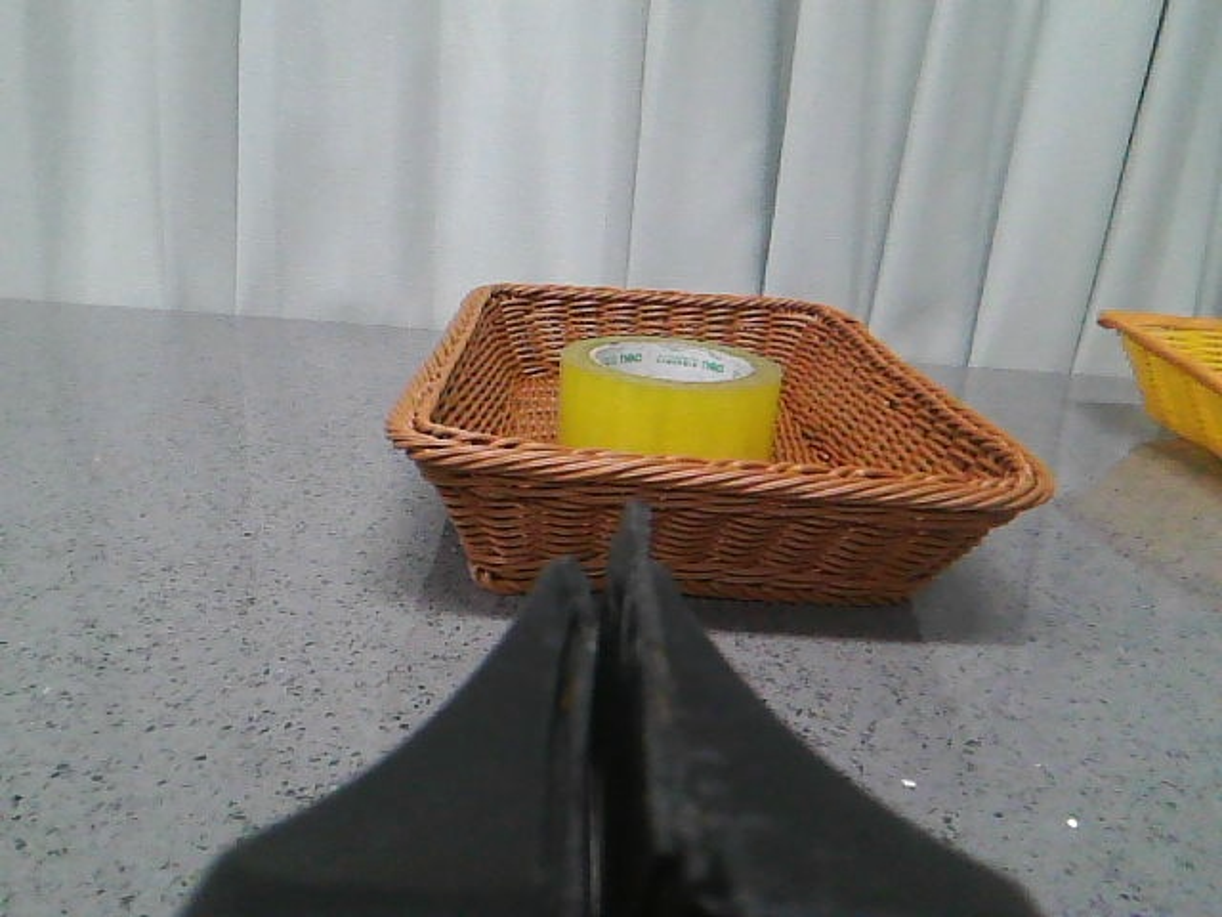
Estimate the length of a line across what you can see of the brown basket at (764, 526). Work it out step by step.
Actual span ≈ 24.0 cm
Edge pixels: (388, 434), (1036, 457)
Span in pixels = √((1036 − 388)² + (457 − 434)²) = 648 px
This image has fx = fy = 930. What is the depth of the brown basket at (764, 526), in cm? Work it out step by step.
Distance from the camera = focal length × actual span ÷ span in pixels = 930 × 24.0 ÷ 648 = 34.4 cm
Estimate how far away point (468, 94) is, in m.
0.730
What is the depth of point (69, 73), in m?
0.708
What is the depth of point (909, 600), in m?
0.380
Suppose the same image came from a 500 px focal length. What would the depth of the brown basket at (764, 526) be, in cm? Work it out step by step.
Distance from the camera = focal length × actual span ÷ span in pixels = 500 × 24.0 ÷ 648 = 18.5 cm
